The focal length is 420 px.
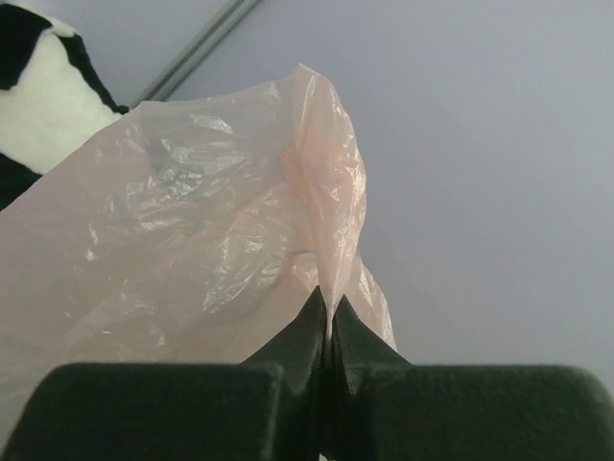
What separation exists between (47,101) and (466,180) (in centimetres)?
59.4

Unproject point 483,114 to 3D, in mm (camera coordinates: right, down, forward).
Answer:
(281, -184, 645)

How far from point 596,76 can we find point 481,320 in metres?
0.427

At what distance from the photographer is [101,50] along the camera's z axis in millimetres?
626

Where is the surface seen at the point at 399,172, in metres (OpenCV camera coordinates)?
(0.159, -0.099, 0.704)

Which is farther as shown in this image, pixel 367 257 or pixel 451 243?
pixel 367 257

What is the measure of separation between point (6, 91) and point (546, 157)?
28.33 inches

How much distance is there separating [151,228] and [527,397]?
7.67 inches

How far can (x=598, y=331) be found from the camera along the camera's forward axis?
66.3 cm

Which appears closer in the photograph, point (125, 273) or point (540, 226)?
point (125, 273)

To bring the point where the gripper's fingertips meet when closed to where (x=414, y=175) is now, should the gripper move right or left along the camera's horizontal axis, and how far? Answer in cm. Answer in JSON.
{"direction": "right", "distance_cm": 17.7}

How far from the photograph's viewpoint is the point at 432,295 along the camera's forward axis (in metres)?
0.734

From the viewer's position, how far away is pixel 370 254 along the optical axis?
2.469ft

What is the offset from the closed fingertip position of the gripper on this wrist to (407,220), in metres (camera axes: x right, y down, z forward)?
(0.169, -0.038, 0.570)

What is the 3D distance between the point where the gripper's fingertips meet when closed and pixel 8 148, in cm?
47.1

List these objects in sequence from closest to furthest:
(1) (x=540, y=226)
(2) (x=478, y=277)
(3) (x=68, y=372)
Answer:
1. (3) (x=68, y=372)
2. (1) (x=540, y=226)
3. (2) (x=478, y=277)

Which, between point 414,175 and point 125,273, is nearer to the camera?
point 125,273

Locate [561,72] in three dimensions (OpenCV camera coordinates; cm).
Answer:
(38.4, -23.8, 60.0)

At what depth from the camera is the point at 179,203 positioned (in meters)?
0.203

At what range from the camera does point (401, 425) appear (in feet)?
0.099

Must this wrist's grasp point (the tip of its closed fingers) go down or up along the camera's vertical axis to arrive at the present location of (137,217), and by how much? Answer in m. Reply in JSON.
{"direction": "up", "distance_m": 0.026}

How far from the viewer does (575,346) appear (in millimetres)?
680

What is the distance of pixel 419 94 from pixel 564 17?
230mm

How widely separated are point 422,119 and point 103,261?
58.7 cm

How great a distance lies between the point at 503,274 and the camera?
2.258 ft

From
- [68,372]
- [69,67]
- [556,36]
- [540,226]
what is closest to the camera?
[68,372]

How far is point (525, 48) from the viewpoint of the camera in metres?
0.608
